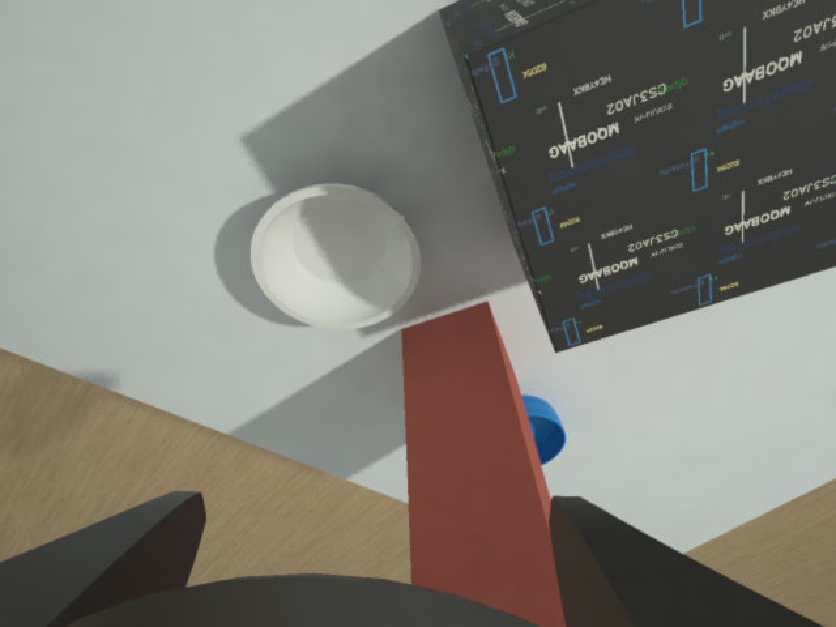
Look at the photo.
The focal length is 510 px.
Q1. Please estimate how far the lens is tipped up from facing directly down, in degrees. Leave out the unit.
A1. 38

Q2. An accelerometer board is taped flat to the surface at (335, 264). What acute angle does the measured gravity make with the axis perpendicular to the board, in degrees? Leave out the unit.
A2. 0

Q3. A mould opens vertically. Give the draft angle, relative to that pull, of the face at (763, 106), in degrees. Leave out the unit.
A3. 90

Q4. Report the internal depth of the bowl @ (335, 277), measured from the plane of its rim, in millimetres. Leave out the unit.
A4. 19

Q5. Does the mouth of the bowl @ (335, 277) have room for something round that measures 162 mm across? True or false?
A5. False

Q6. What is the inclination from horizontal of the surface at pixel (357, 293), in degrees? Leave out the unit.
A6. 44

